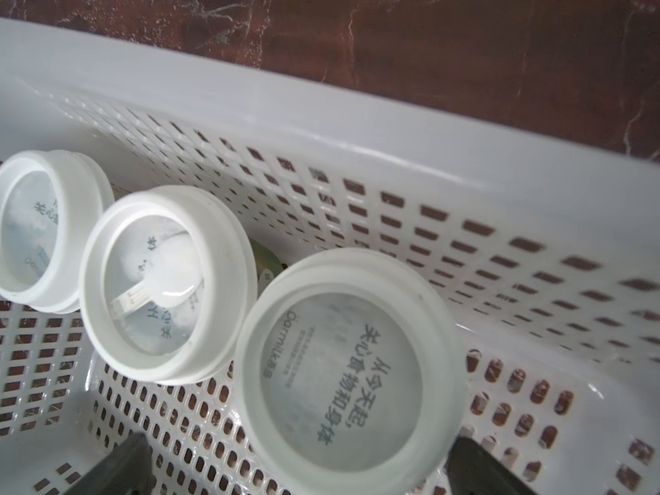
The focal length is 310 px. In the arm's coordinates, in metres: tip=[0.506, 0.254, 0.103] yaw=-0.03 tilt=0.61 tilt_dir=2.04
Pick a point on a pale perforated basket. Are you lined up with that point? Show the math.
Pale perforated basket: pixel (195, 82)
Where the gripper would land if lowered straight down: (301, 449)
Offset right in the image ≈ -0.021 m
Offset up in the image ≈ 0.097 m
Image right, in the arm's axes = (cos(yaw), sin(yaw)) = (cos(-0.03), sin(-0.03)) = (1.000, -0.030)
Image up, in the arm's axes = (-sin(yaw), cos(yaw)) = (0.030, 1.000)
Move = offset right × image right + offset up × image up = -0.021 × (1.000, -0.030) + 0.097 × (0.030, 1.000) = (-0.018, 0.098) m
Goal = tip + move = (0.506, 0.254) + (-0.018, 0.098) = (0.488, 0.352) m
Length of the move = √((-0.018)² + 0.098²) = 0.100 m
Lined up (within 0.02 m)? 0.100 ≥ 0.02, so no
